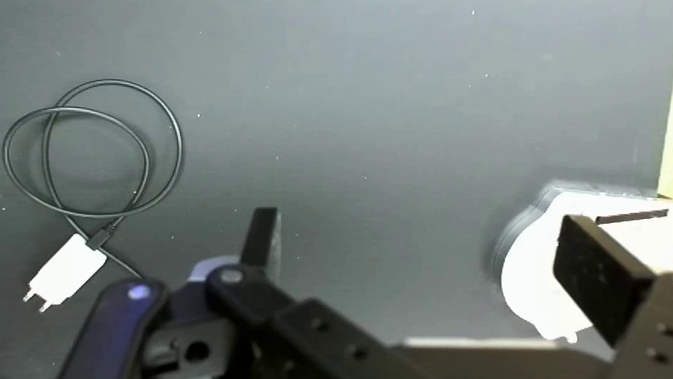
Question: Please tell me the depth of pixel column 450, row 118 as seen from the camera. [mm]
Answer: 560 millimeters

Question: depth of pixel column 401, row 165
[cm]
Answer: 56.3 centimeters

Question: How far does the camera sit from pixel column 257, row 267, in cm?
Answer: 12.4 centimeters

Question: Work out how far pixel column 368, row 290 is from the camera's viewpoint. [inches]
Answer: 23.7 inches

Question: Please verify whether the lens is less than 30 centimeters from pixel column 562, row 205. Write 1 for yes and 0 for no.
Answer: 0

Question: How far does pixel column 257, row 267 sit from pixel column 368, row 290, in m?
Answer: 0.491 meters

